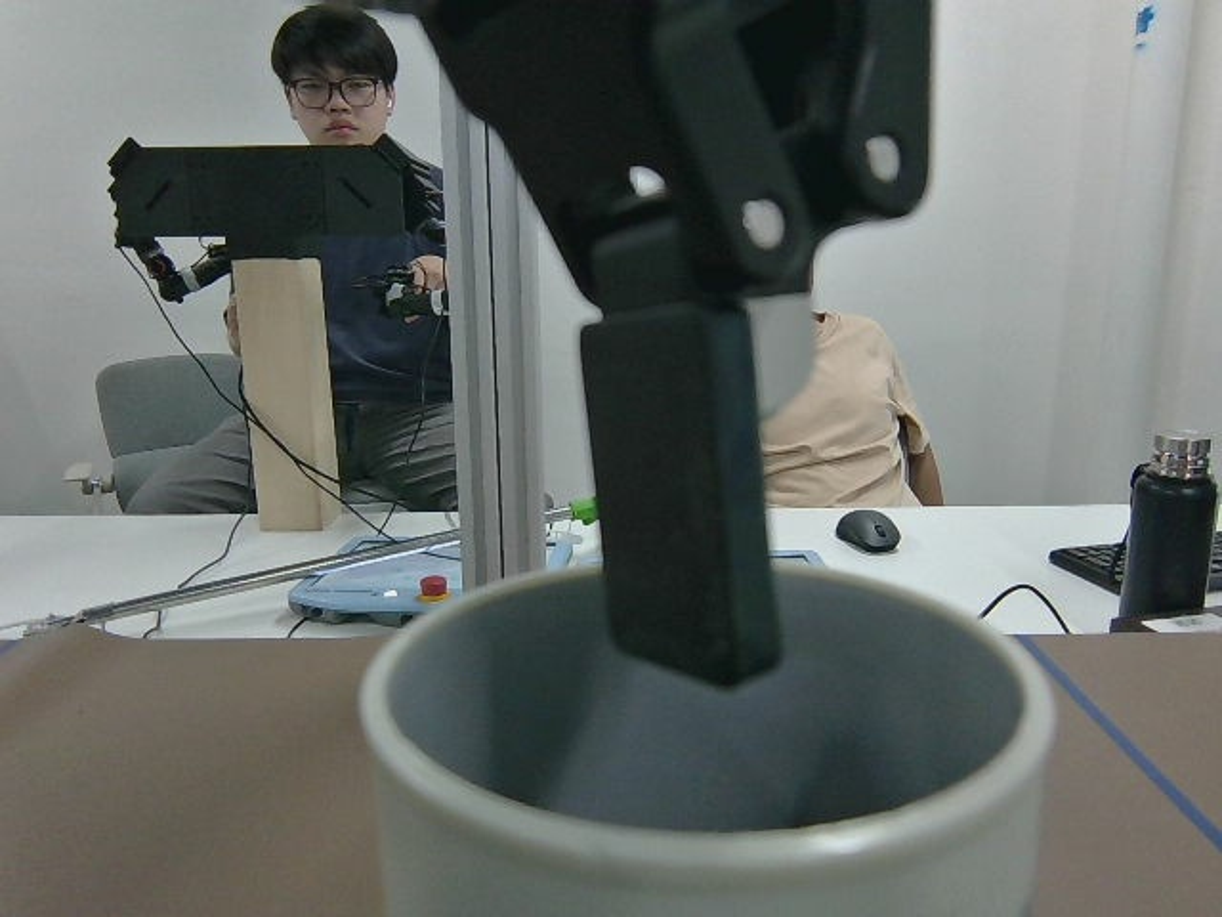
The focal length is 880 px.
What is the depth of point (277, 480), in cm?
127.6
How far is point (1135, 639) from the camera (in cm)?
68.2
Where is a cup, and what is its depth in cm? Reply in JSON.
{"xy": [562, 774], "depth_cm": 14.2}
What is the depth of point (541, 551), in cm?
65.6
